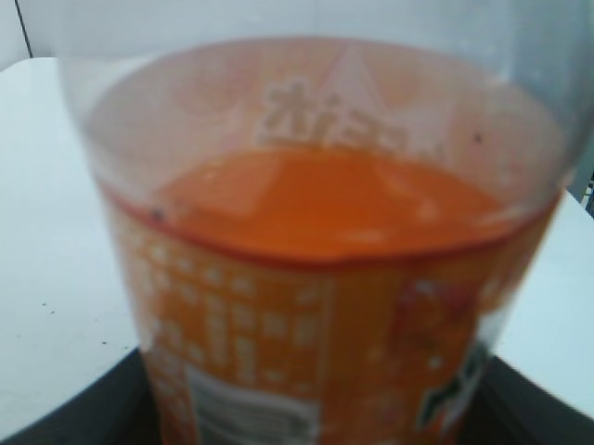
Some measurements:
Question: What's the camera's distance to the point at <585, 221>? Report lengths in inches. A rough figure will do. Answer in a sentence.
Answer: The point at <585, 221> sits 13 inches from the camera.

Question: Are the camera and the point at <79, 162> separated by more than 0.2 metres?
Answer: yes

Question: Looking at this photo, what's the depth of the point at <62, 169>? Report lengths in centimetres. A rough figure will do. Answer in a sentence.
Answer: The distance from the camera to the point at <62, 169> is 36 centimetres.

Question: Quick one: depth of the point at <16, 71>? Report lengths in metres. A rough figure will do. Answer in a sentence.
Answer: Seen from the camera, the point at <16, 71> lies at a depth of 0.54 metres.

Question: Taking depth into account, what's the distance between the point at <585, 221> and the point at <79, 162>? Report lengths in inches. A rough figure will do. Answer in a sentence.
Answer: The 3D distance between the point at <585, 221> and the point at <79, 162> comes to 15 inches.

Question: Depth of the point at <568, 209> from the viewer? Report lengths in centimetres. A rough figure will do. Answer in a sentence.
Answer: Looking through the camera, the point at <568, 209> is about 33 centimetres away.

